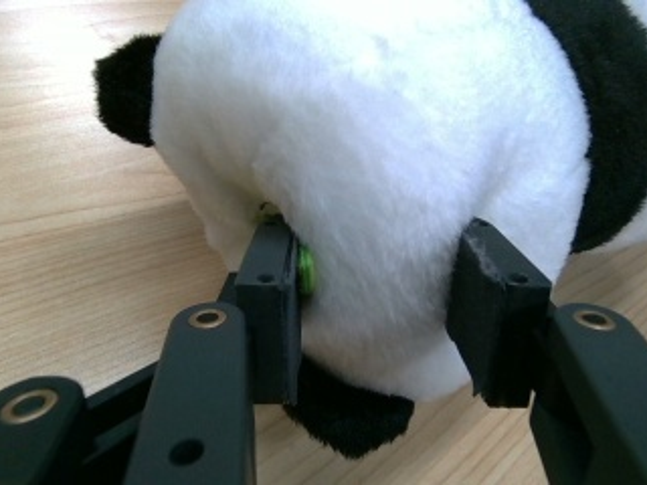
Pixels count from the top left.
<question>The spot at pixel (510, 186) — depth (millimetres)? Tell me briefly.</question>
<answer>It's roughly 92mm from the lens.</answer>
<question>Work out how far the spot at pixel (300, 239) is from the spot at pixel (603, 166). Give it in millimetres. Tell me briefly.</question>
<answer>I get 80mm.</answer>
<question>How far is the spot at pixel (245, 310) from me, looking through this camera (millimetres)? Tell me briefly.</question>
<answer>74mm, roughly.</answer>
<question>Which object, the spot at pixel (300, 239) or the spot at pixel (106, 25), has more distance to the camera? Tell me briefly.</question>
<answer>The spot at pixel (106, 25), by depth.</answer>
